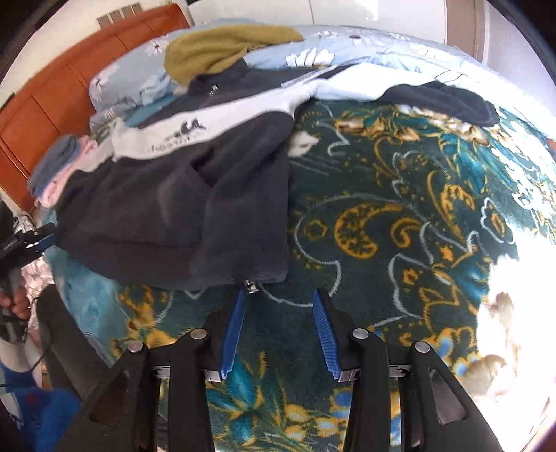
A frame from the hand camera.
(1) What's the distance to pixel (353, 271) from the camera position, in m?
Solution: Approximately 0.142 m.
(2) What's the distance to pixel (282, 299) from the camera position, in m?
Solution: Approximately 0.144 m.
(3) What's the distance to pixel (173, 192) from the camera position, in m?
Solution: Approximately 0.193 m.
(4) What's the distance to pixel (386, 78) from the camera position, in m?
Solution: Approximately 0.240 m.
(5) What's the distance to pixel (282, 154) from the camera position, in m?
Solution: Approximately 0.202 m.
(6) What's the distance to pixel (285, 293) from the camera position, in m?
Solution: Approximately 0.146 m.
